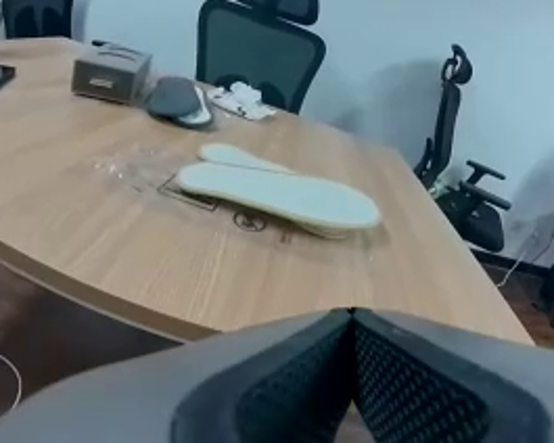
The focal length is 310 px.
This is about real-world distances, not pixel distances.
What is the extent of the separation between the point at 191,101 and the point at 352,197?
0.383 m

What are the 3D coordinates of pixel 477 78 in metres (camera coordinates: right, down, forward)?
(1.142, -0.804, 1.445)

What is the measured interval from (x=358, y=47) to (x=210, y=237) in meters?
1.547

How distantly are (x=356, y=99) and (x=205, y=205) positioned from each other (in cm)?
148.5

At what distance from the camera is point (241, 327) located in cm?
25.9

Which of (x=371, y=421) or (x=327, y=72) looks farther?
(x=327, y=72)

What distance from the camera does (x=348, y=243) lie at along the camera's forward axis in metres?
0.408

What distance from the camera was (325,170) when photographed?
24.10 inches

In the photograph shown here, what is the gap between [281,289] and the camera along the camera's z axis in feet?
1.012

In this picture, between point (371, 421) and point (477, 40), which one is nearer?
point (371, 421)

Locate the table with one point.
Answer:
(24, 182)

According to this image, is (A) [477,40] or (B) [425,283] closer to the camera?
(B) [425,283]

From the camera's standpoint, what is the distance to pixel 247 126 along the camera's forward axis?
0.689 metres

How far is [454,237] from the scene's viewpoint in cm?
51.3

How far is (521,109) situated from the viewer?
148.8 cm

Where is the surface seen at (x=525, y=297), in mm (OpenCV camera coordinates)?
(1746, 635, 1863)

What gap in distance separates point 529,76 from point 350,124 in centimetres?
118.0

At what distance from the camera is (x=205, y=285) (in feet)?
0.937
